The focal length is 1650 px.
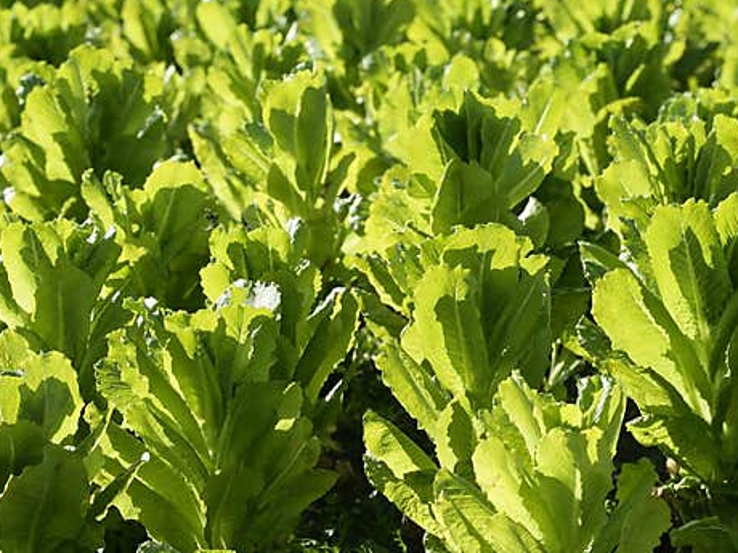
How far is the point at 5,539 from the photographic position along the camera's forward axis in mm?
2540

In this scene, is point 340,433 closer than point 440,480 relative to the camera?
No

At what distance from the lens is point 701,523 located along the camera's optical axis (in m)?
2.55

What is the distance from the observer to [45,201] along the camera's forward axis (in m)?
3.79

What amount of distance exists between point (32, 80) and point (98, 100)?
229 millimetres

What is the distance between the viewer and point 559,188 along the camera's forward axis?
3.55 m

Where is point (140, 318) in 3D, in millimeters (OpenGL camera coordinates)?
(-376, -69, -2726)

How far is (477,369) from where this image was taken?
2.76 meters

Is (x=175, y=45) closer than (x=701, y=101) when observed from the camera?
No

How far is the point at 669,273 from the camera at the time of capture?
271 cm

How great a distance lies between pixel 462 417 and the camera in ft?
8.58

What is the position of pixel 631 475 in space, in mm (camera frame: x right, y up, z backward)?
(381, -289, -2390)

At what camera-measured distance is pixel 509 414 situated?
2412 millimetres

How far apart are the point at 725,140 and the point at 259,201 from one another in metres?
1.03

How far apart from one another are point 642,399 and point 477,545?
1.74ft

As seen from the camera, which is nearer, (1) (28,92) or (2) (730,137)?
(2) (730,137)

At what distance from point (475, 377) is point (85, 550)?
0.70 meters

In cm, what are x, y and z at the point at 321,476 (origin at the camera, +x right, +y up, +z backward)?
(-8, -34, -279)

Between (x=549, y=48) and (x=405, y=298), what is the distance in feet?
7.80

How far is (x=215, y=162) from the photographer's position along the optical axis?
3.90m

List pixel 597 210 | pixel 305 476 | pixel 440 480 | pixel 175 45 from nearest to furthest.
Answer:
1. pixel 440 480
2. pixel 305 476
3. pixel 597 210
4. pixel 175 45

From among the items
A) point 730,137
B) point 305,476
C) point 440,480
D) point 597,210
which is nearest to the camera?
point 440,480

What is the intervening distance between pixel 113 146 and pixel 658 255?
1.64 metres
